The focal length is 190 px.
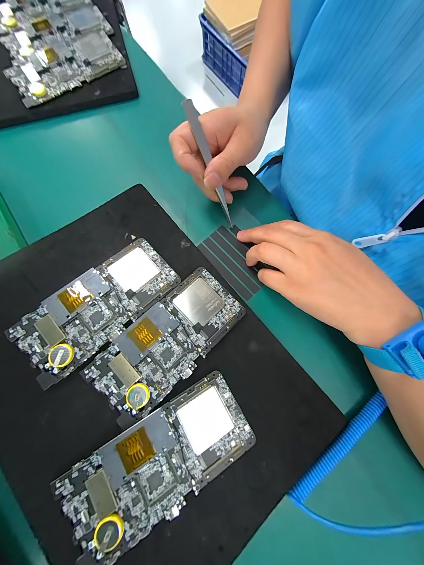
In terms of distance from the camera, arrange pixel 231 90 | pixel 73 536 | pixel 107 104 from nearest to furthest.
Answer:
pixel 73 536, pixel 107 104, pixel 231 90

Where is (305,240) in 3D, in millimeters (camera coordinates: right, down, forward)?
(86, -39, 170)

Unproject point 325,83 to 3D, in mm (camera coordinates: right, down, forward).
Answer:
(103, -181, 168)

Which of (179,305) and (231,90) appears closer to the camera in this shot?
(179,305)

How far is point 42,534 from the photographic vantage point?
0.141 metres

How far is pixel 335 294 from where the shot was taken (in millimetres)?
152

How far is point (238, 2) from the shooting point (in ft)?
3.320

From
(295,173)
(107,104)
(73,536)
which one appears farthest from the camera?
(107,104)

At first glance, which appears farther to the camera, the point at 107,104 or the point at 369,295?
the point at 107,104

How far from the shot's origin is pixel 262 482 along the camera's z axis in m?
0.170

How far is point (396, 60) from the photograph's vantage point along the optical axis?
0.136m

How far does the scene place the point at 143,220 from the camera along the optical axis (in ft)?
0.746

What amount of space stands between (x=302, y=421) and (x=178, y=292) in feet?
0.577

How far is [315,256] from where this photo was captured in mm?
159

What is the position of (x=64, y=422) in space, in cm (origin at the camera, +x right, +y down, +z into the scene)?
(-13.1, 12.4, 16.4)

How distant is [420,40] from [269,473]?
354mm

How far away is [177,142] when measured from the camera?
0.559 feet

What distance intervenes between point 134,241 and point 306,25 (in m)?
0.279

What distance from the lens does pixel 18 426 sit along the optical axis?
158 mm

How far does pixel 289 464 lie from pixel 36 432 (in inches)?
8.92

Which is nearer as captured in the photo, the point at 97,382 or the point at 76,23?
the point at 97,382

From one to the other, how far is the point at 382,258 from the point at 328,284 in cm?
7.1

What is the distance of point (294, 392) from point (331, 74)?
0.968 ft
